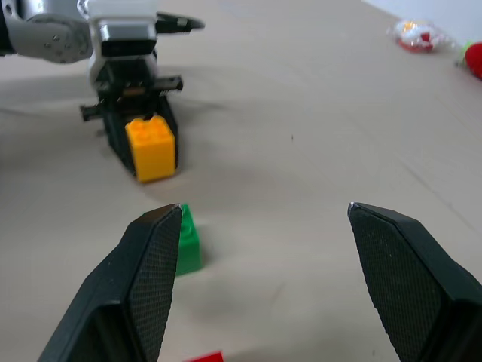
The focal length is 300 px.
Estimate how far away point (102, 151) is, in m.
0.271
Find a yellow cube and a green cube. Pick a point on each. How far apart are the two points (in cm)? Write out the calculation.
Yellow cube: at (151, 137), depth ≈ 22.7 cm
Green cube: at (190, 262), depth ≈ 18.7 cm
Gap in the image plane ≈ 9.2 cm
Depth gap = 22.7 - 18.7 = 4.0 cm
Total distance = √(gap in the image plane² + depth gap²) = √(9.2² + 4.0²) = 10.0 cm
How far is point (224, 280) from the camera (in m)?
0.191
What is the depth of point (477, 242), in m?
0.234
